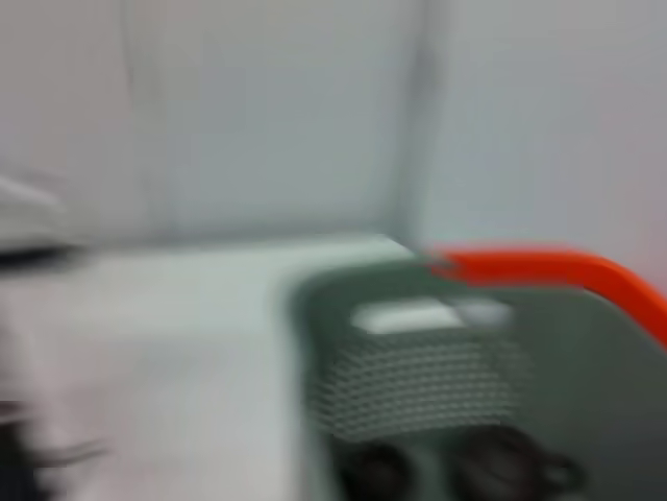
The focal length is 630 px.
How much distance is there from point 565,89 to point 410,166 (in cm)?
29.5

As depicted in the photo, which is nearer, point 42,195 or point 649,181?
point 649,181

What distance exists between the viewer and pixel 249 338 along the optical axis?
0.62 meters

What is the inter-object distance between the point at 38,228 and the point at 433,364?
454mm

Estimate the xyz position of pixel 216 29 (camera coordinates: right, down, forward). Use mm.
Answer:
(-117, -212, 603)

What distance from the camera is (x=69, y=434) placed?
515 mm

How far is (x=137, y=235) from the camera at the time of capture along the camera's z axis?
724 mm

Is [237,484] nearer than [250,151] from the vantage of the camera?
Yes

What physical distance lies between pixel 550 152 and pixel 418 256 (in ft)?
0.57

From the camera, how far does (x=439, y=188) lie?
28.11 inches

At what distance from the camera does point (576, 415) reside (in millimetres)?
499

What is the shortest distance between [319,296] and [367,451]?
0.16 m

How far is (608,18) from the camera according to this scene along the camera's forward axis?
0.44 m

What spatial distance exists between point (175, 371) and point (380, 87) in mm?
369

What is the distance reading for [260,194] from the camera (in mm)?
739

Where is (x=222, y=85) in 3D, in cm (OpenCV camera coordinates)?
(-11.8, -17.0, 63.9)

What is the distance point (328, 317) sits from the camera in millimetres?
424

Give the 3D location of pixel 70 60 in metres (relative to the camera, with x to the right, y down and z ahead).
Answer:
(-0.245, -0.176, 0.580)

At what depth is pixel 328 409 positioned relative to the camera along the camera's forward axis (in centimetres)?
47.5

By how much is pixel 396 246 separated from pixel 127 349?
1.145 ft

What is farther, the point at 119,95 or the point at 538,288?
the point at 119,95
